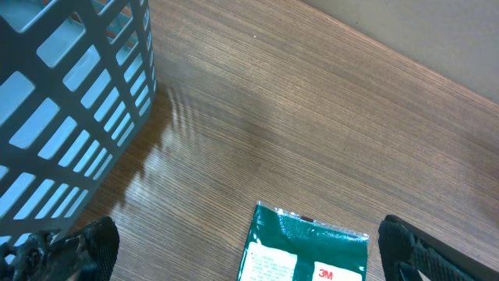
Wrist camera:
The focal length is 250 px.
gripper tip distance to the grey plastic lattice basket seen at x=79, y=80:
5 inches.
